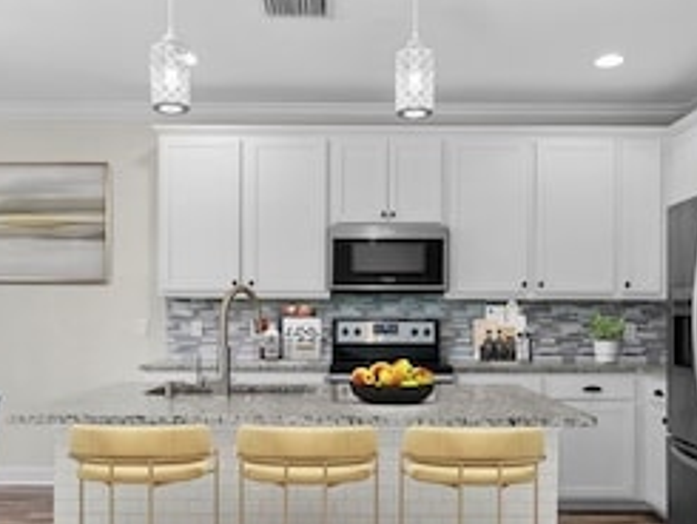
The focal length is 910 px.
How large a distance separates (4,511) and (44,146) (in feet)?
7.82

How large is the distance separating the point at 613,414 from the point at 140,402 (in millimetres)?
3292

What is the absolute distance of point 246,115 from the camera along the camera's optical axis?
608cm

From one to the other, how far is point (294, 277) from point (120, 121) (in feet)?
5.35

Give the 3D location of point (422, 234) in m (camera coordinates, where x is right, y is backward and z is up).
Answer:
(0.46, -5.67, 0.16)

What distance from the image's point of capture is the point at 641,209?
572cm

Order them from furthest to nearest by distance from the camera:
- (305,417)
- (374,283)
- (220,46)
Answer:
(374,283)
(220,46)
(305,417)

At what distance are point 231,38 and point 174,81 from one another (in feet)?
6.07

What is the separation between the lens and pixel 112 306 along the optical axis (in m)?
6.15

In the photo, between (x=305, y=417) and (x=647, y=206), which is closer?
(x=305, y=417)

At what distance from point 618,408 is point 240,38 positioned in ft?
10.1

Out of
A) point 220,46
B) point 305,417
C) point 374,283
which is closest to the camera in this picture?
point 305,417

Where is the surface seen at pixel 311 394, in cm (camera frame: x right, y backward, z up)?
(-15, -374, -55)

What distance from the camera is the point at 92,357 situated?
6.14 m

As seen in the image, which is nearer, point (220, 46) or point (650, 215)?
point (220, 46)

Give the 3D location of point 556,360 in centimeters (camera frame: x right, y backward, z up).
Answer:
(137, -595, -66)

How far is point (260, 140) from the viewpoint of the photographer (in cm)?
579

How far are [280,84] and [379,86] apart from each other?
1.96ft

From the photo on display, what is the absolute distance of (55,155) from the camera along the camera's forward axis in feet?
20.3

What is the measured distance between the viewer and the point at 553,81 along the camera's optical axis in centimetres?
537

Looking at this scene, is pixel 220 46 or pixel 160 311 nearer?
pixel 220 46

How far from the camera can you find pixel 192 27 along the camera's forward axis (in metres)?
4.48

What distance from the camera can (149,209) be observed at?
20.2 ft
